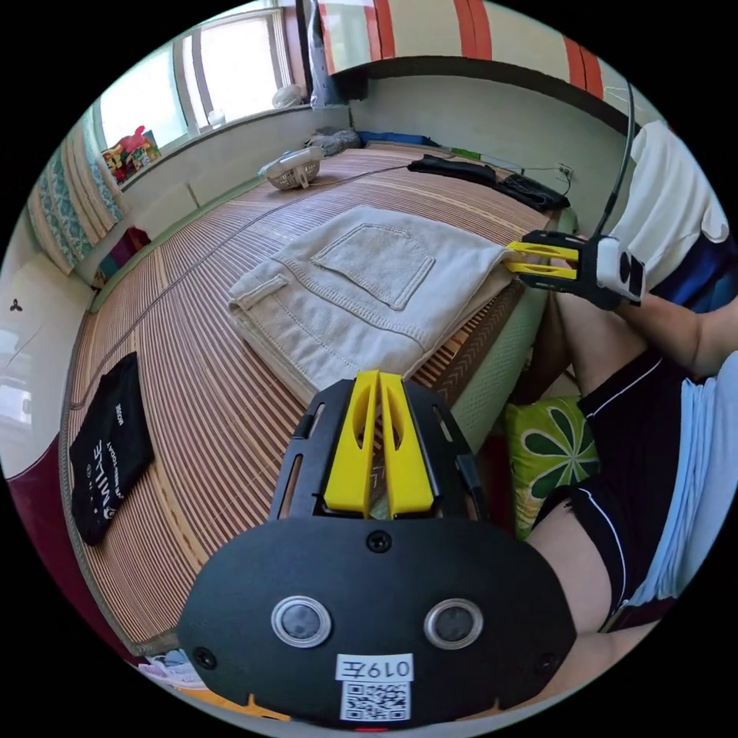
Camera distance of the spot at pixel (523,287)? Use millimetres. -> 422 mm.
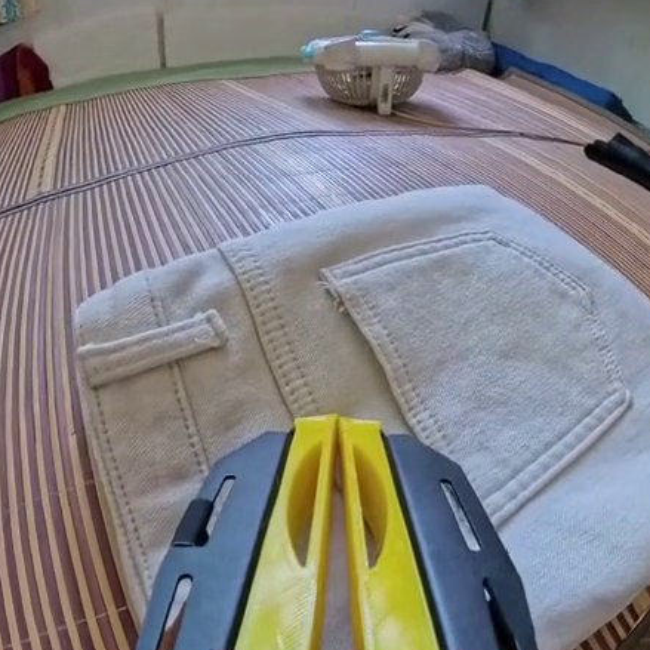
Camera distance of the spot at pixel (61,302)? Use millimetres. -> 402 mm.
